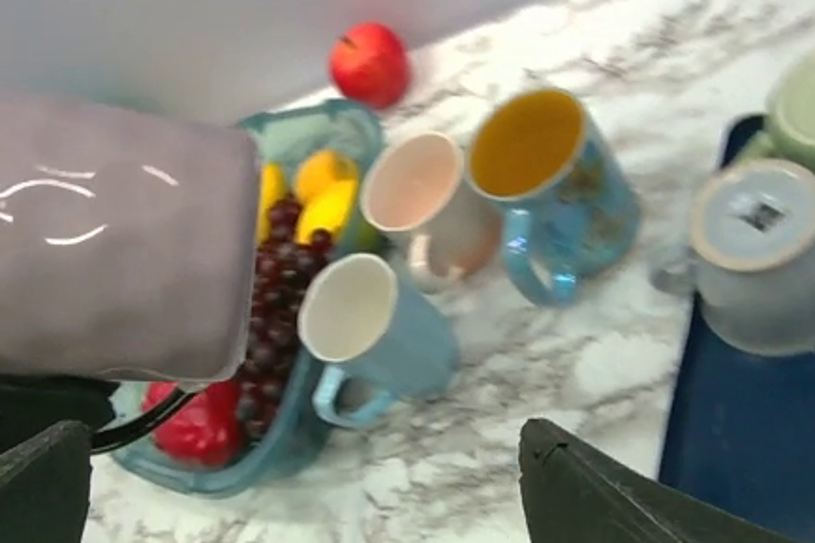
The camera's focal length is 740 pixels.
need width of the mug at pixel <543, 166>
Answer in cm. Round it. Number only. 8
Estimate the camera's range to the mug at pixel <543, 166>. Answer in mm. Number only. 470
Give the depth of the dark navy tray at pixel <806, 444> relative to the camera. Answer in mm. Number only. 413
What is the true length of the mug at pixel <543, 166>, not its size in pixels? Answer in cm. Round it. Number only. 13
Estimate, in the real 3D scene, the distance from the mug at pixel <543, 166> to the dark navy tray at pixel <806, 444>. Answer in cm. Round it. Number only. 22
